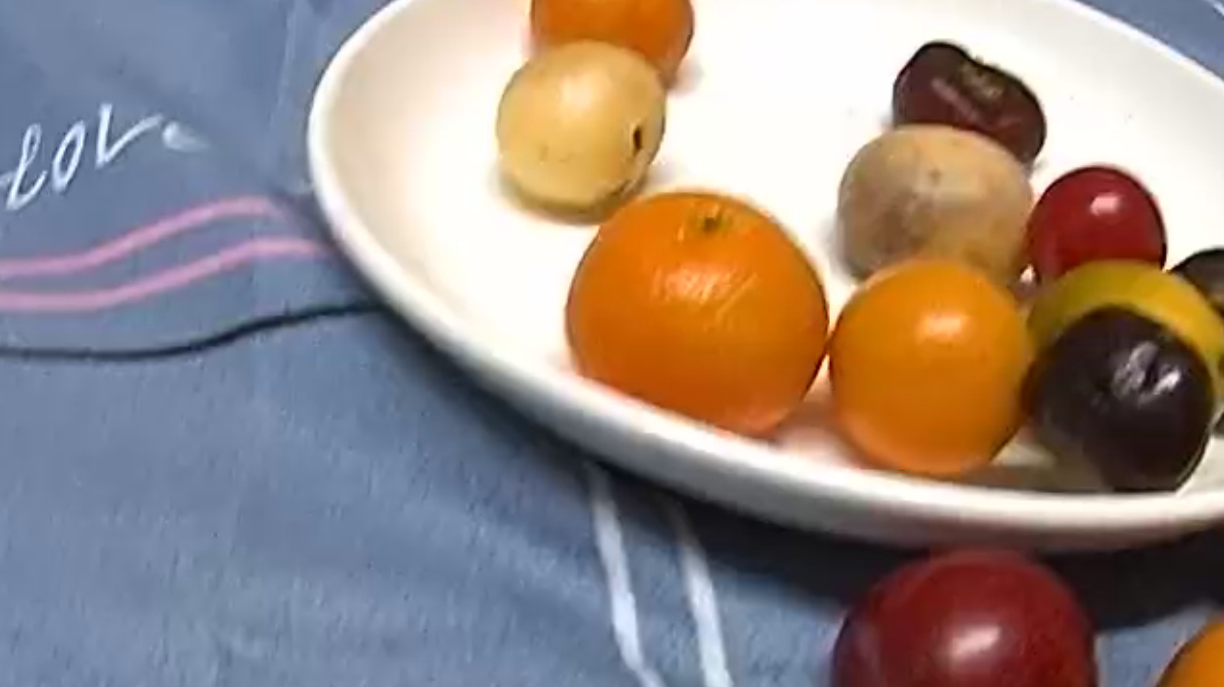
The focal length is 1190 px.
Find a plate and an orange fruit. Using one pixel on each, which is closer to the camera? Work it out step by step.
Plate: pixel (811, 24), depth ≈ 33.4 cm
Orange fruit: pixel (693, 310), depth ≈ 18.6 cm
Compare the depths: 18.6 < 33.4
Closer: orange fruit
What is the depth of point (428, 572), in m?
0.19
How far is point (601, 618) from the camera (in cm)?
19.1
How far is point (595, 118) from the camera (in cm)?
24.4
